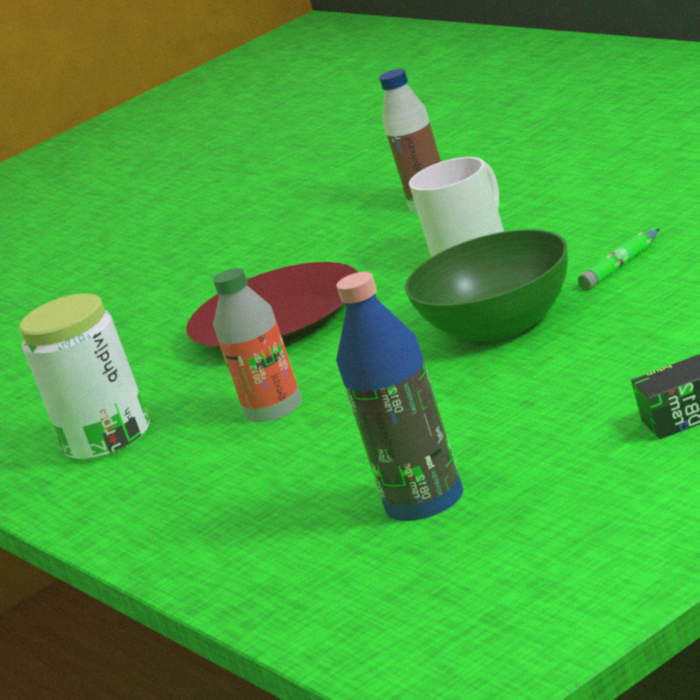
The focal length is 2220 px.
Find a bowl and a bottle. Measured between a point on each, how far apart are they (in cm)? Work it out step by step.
Bowl: pixel (488, 278), depth ≈ 219.4 cm
Bottle: pixel (394, 407), depth ≈ 179.4 cm
Difference in the image plane ≈ 15.5 cm
Depth difference = 219.4 − 179.4 = 40.0 cm
Total distance = √(difference in the image plane² + depth difference²) = √(15.5² + 40.0²) = 42.9 cm
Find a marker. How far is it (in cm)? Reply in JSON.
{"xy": [617, 259], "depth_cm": 217.5}
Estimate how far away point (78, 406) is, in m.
2.108
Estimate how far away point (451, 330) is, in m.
2.092
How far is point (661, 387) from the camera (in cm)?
183.3
